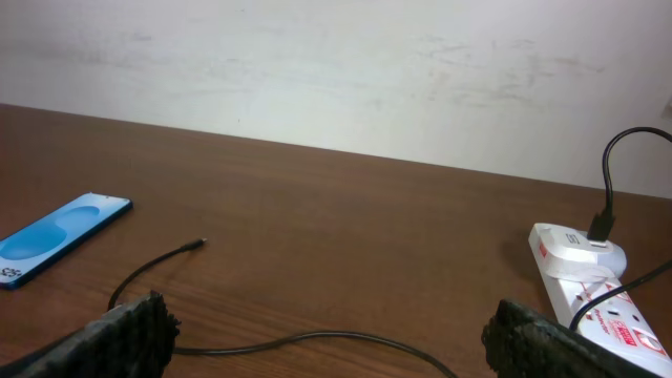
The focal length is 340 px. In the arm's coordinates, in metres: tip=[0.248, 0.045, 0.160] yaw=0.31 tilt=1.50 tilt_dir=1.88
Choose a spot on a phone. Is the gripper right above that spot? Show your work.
Phone: pixel (32, 250)
Where the gripper would land: below the picture
Error right in the picture ≈ -0.307 m
Error up in the picture ≈ 0.208 m
Picture right, in the arm's axes = (cos(yaw), sin(yaw)) = (cos(0.31), sin(0.31)) = (0.952, 0.305)
Picture up, in the arm's axes = (-sin(yaw), cos(yaw)) = (-0.305, 0.952)
Move = error right × picture right + error up × picture up = -0.307 × (0.952, 0.305) + 0.208 × (-0.305, 0.952) = (-0.356, 0.104) m
Target = tip + move = (0.248, 0.045) + (-0.356, 0.104) = (-0.108, 0.149) m
Distance to move = √((-0.356)² + 0.104²) = 0.371 m
Lined up (within 0.02 m)? 0.371 ≥ 0.02, so no
